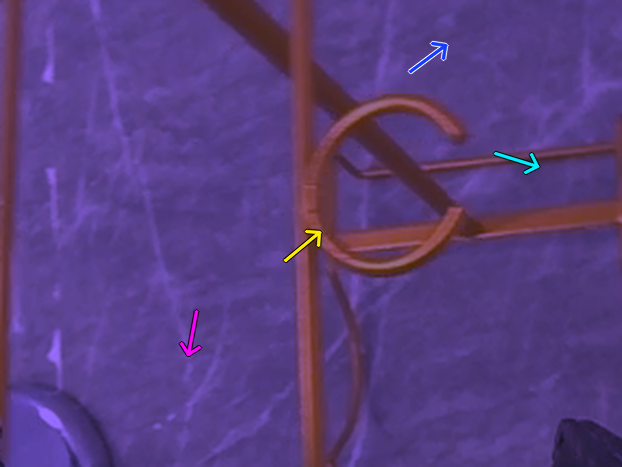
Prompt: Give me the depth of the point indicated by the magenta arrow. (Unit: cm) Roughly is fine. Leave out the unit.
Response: 57

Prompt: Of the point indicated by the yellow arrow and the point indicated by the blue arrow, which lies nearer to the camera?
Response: point indicated by the yellow arrow

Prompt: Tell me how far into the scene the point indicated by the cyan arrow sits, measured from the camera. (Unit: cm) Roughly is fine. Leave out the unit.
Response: 52

